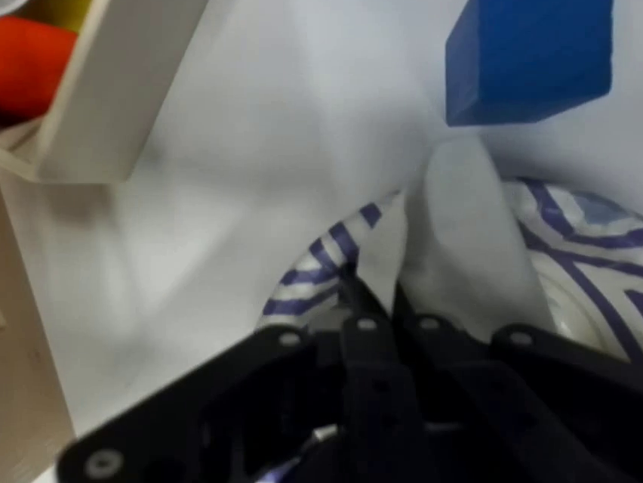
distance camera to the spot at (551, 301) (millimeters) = 193
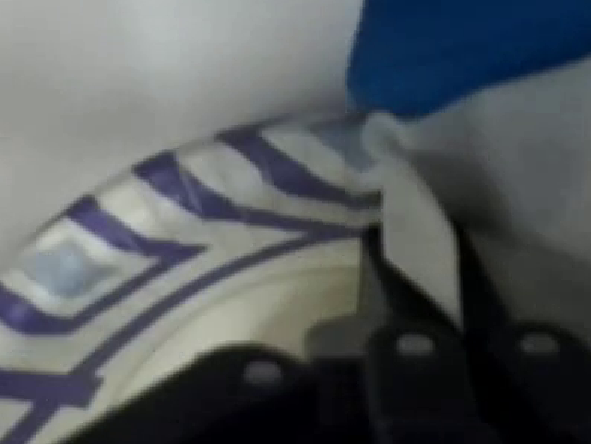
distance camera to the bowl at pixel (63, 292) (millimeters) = 191
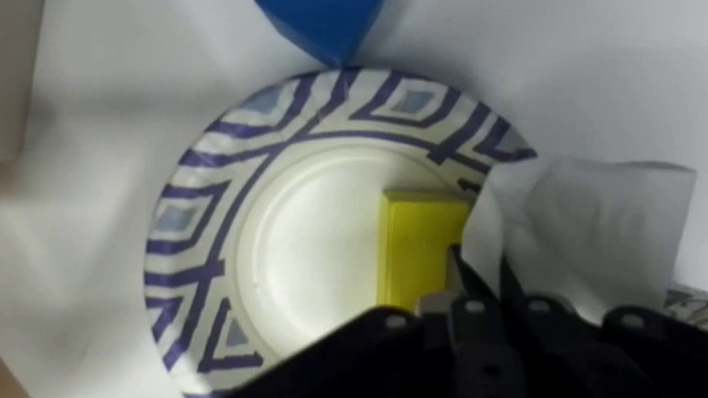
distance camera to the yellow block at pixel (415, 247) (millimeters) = 197
